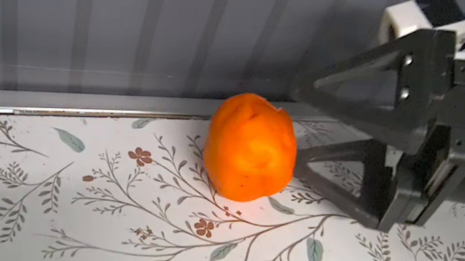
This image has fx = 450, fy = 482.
the orange located at 252,147 span across (cm) = 6.4
lens-to-orange located at 252,147 distance (cm) = 31.2
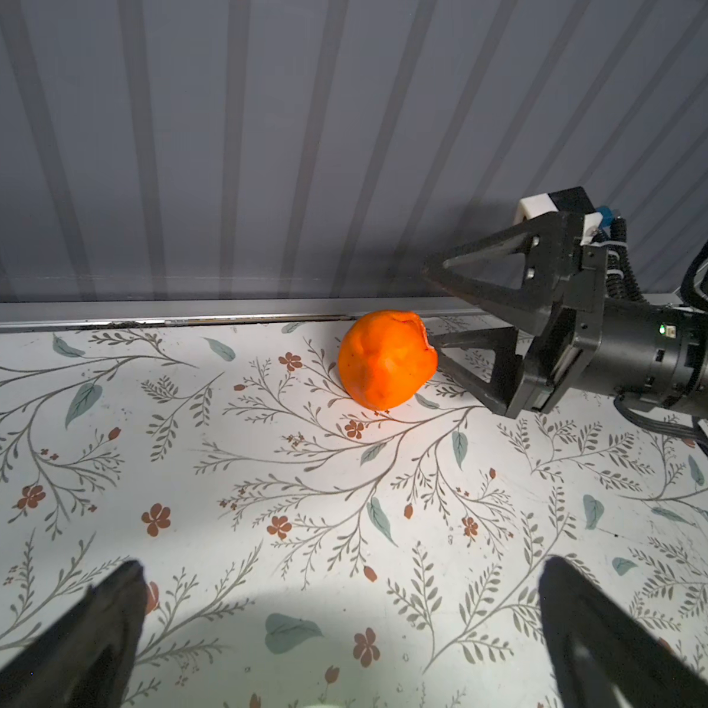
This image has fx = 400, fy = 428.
lens-to-orange located at 386,360 distance (cm) = 28.0
